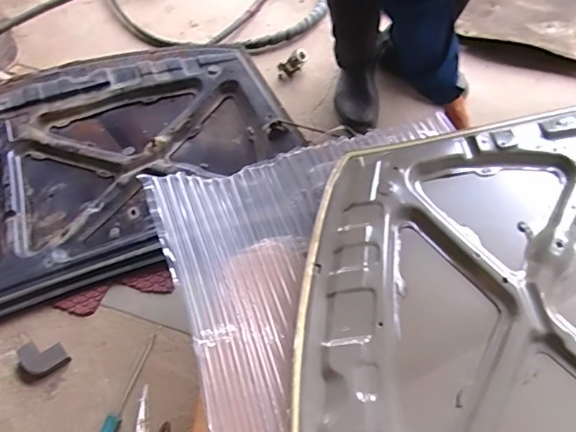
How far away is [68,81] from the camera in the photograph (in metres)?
1.262

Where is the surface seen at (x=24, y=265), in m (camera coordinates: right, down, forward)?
(-0.556, 0.104, 0.995)

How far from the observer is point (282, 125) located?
3.477ft

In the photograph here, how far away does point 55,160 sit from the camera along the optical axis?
1.177 metres

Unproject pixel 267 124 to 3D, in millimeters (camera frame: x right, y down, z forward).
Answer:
(-46, -208, 1070)

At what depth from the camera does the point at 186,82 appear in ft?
3.946

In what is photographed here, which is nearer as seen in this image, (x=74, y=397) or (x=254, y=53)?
(x=74, y=397)

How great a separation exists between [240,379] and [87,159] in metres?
0.740

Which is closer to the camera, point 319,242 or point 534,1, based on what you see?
point 319,242

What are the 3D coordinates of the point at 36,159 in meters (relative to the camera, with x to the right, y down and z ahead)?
(-0.634, -0.142, 1.187)

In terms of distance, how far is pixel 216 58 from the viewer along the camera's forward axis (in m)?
1.197

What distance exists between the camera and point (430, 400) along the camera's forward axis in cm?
71.2

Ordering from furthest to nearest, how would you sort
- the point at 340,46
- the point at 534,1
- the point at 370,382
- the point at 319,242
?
the point at 534,1, the point at 340,46, the point at 319,242, the point at 370,382

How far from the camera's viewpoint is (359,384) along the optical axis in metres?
0.689

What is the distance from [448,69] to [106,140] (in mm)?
844

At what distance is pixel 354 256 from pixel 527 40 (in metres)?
0.891

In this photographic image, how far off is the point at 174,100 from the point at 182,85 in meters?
0.046

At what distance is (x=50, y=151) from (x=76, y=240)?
305mm

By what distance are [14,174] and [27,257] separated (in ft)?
0.794

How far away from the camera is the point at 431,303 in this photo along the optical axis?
2.565ft

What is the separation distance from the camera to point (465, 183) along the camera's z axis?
872 mm

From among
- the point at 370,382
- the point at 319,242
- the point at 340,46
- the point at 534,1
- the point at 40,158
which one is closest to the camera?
the point at 370,382

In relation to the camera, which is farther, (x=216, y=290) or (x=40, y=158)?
(x=40, y=158)
